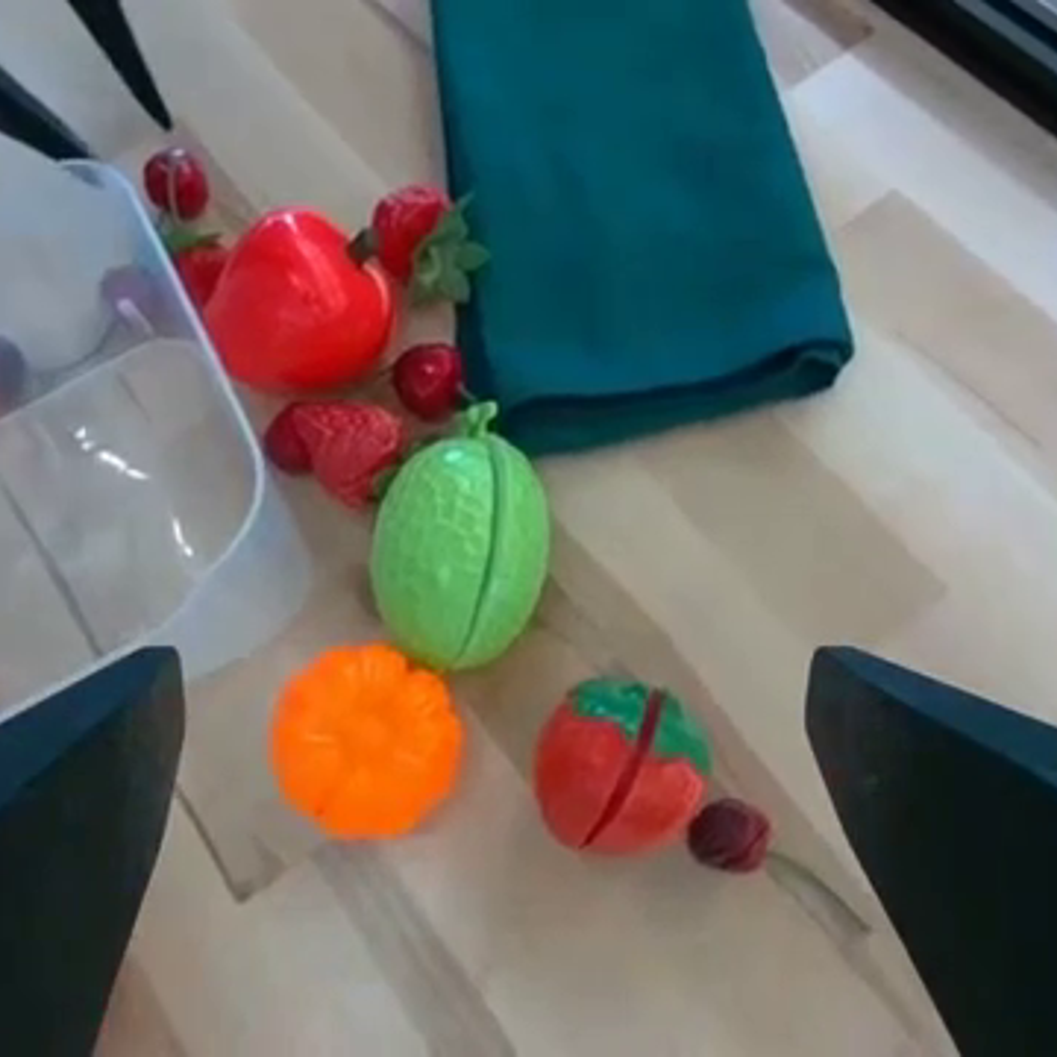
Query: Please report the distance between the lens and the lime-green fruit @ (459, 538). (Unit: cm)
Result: The camera is 25.7 cm from the lime-green fruit @ (459, 538).
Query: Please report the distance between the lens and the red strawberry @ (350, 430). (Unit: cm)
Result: The camera is 29.1 cm from the red strawberry @ (350, 430).
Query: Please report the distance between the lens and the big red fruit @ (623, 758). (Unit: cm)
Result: The camera is 23.6 cm from the big red fruit @ (623, 758).
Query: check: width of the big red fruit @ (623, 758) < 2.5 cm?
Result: no
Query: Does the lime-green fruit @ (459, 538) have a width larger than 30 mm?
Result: yes
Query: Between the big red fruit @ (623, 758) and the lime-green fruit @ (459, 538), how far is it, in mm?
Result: About 71 mm, straight-line.
